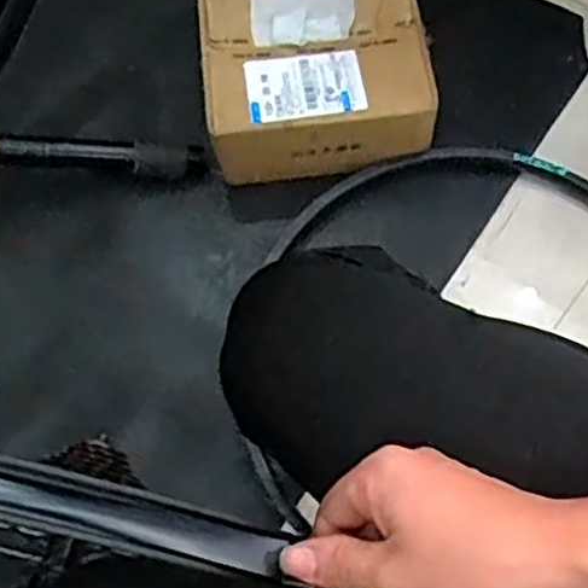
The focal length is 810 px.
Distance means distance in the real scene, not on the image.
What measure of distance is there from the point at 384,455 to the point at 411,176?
0.729 meters

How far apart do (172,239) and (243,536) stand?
0.671m

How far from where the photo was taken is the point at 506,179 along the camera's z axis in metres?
1.035

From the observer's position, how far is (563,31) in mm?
1139

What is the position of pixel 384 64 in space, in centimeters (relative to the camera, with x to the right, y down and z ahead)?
(11.2, -28.5, 98.7)

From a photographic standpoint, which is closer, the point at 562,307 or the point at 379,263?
the point at 379,263

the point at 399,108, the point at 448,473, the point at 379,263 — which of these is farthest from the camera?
the point at 399,108

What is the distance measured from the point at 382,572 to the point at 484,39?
3.162ft

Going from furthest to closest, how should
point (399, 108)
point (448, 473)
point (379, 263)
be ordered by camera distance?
point (399, 108), point (379, 263), point (448, 473)

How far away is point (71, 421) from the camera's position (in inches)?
38.01

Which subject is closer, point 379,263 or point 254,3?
point 379,263

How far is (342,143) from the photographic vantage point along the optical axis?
99.5 centimetres

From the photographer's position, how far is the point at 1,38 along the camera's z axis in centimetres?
98.3

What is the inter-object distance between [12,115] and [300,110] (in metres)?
0.354

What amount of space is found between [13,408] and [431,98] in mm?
607

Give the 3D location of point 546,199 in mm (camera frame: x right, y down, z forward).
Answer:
(327, -122, 1025)

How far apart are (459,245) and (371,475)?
757 mm

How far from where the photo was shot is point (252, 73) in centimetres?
98.8

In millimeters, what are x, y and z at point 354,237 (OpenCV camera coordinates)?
(80, -75, 1070)

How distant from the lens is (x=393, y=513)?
0.341m

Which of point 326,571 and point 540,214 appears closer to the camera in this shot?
point 326,571

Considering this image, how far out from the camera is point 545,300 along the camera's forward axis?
100.0cm

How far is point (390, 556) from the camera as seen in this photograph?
1.101 feet
